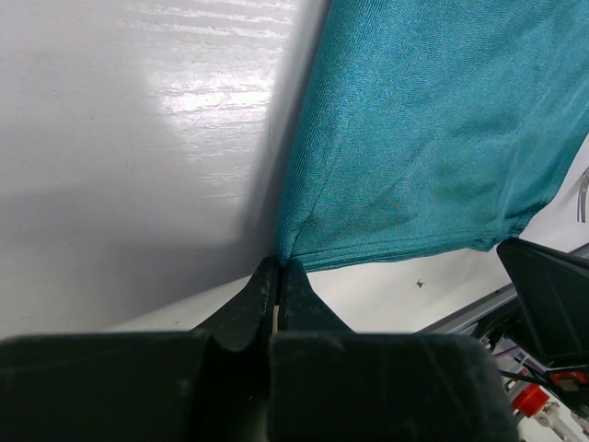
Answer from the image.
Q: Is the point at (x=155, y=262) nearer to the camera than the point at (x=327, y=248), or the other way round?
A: point at (x=155, y=262)
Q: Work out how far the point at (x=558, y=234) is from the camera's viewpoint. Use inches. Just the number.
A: 15.7
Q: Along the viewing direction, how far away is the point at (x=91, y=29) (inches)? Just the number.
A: 3.0
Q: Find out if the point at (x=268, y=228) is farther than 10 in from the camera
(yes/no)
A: No
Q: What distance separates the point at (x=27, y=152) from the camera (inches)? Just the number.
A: 3.3
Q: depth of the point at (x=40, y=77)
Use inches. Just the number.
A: 3.0
